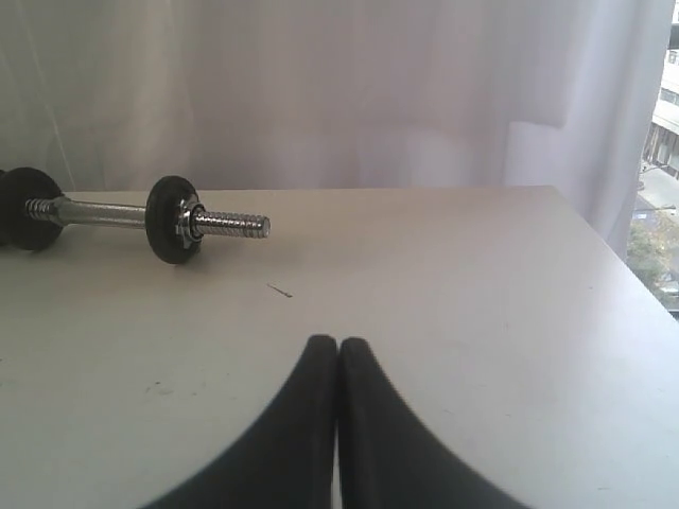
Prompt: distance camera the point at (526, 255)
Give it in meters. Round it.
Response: 0.55 meters

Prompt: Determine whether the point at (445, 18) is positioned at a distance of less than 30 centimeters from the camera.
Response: no

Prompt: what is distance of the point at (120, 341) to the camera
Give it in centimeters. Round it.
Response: 46 centimeters

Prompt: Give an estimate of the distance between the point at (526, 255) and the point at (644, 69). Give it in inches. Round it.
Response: 13 inches

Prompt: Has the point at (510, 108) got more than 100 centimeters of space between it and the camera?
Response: no

